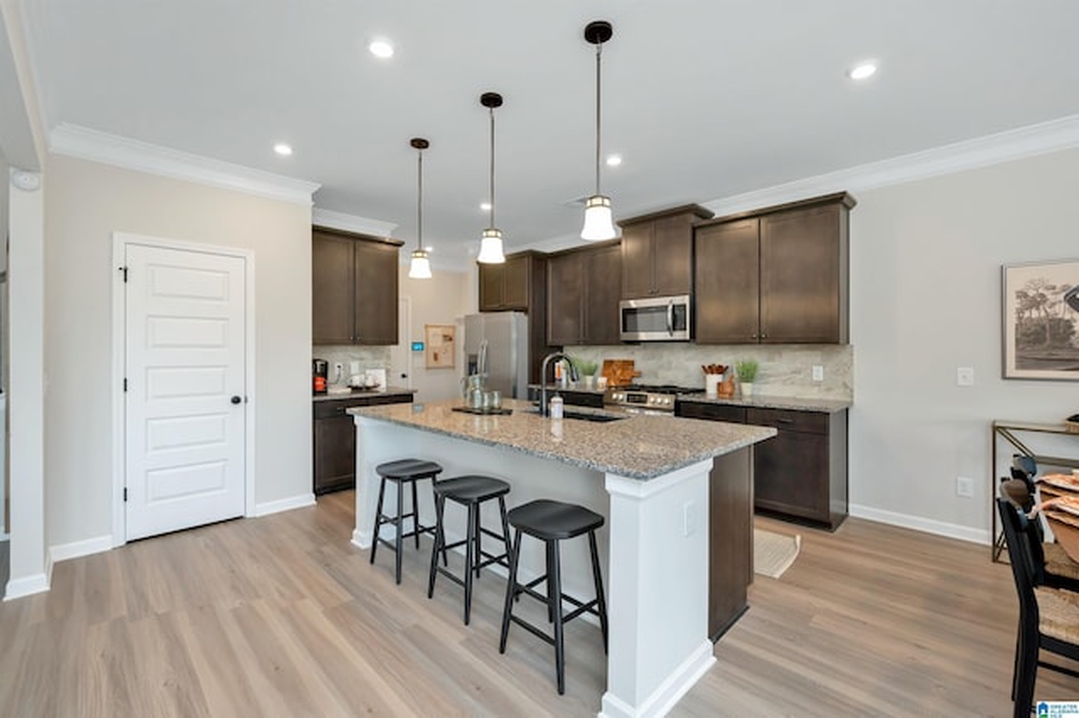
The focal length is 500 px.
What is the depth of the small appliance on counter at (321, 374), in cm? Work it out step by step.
Endpoints: (320, 358), (319, 395)
True size ≈ 35.7 cm
Size in pixels = sqrt((320 - 319)^2 + (395 - 358)^2) = 37 px
Distance = focal length * true size / size in pixels = 500 * 35.7 / 37 = 482.4 cm
